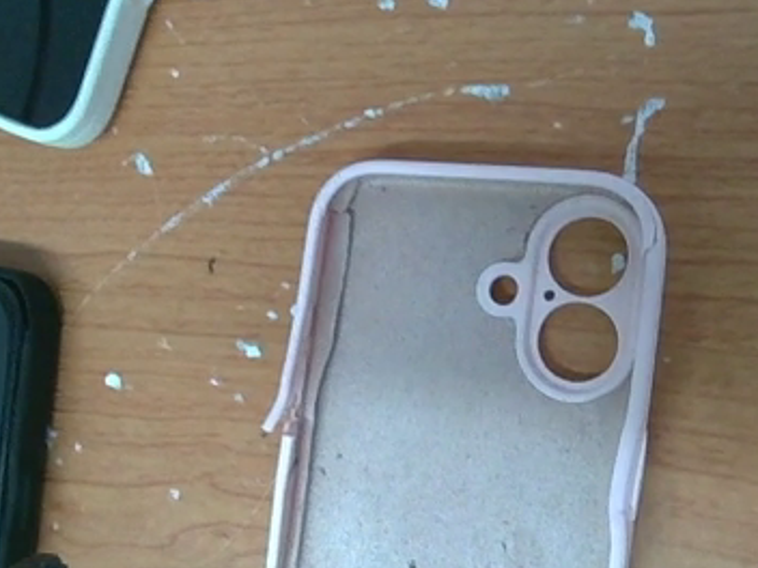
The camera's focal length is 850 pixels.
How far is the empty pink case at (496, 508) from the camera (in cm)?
18.5
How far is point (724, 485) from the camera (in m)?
0.164
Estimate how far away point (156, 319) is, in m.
0.212
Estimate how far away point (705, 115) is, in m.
0.167
